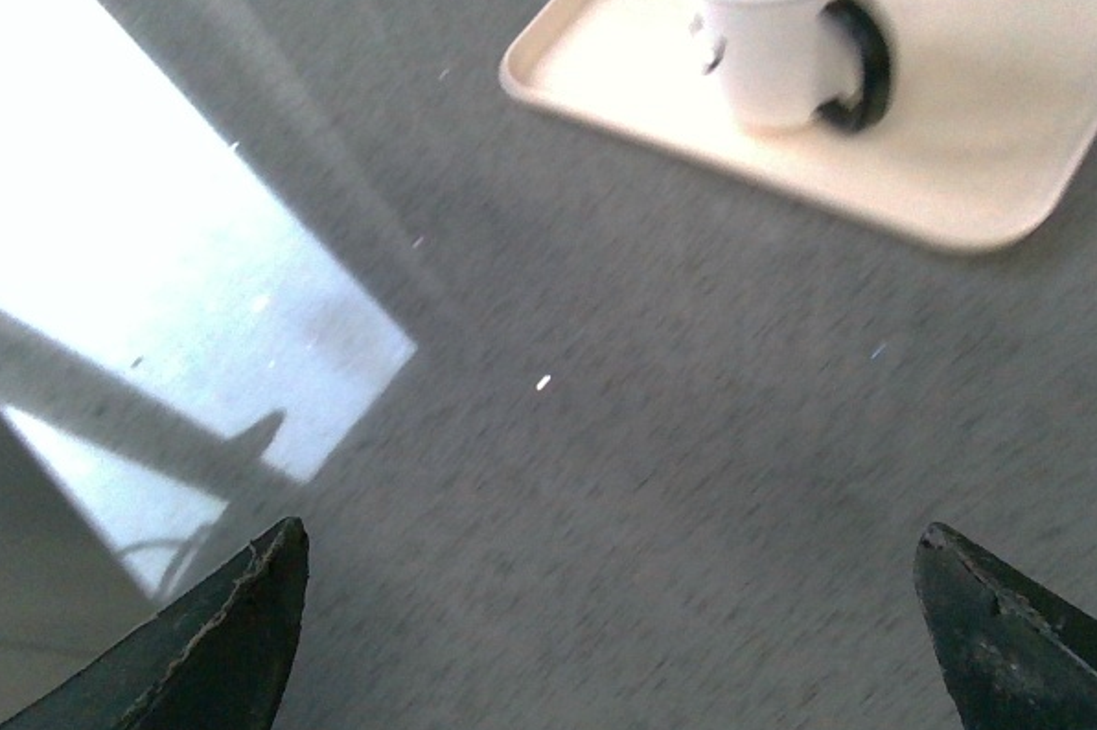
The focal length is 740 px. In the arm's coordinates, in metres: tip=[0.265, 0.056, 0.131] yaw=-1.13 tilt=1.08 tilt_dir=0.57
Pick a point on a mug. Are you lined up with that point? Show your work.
Mug: at (796, 48)
Spot straight below the gripper: (689, 714)
Error right in the picture ≈ 0.071 m
Error up in the picture ≈ 0.259 m
Picture right, in the arm's axes = (cos(yaw), sin(yaw)) = (cos(-1.13), sin(-1.13)) = (0.427, -0.904)
Picture up, in the arm's axes = (-sin(yaw), cos(yaw)) = (0.904, 0.427)
Move = error right * picture right + error up * picture up = 0.071 * (0.427, -0.904) + 0.259 * (0.904, 0.427) = (0.264, 0.046) m
New position = tip + move = (0.265, 0.056) + (0.264, 0.046) = (0.529, 0.102) m
Length of the move = sqrt(0.264^2 + 0.046^2) = 0.268 m
Lined up (within 0.02 m)? 0.268 >= 0.02, so no
